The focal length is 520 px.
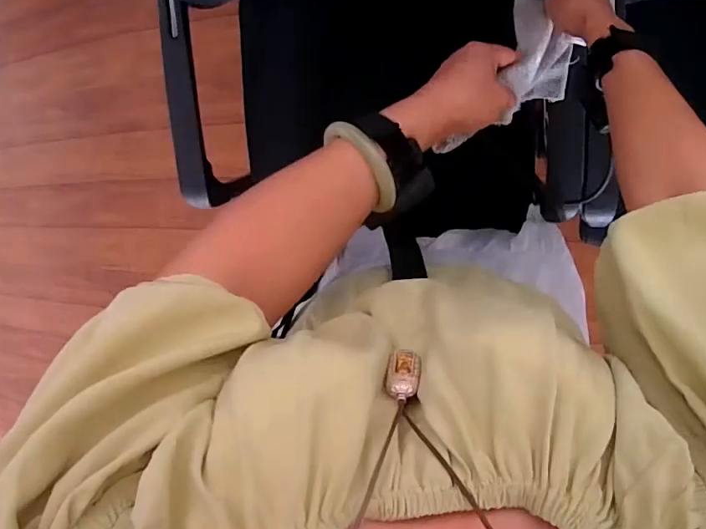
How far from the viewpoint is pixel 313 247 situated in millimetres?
347

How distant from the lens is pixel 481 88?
1.249ft

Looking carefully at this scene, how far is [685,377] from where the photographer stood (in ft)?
0.609

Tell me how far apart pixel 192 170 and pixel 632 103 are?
1.880 feet

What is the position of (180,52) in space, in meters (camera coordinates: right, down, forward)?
(-0.239, -0.295, 0.642)

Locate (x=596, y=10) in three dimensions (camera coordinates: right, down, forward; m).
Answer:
(0.226, -0.234, 0.395)

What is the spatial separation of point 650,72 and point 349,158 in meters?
0.252

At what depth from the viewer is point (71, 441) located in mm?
166

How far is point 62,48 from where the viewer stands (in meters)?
1.277

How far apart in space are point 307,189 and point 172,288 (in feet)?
0.399

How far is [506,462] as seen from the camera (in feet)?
0.604

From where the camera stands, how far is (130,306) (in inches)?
9.42

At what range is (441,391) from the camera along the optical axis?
0.223 m

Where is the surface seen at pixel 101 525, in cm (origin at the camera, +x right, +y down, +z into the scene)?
(-9.3, 9.7, 15.6)

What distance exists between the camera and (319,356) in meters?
0.229

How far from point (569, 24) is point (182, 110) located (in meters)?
0.513
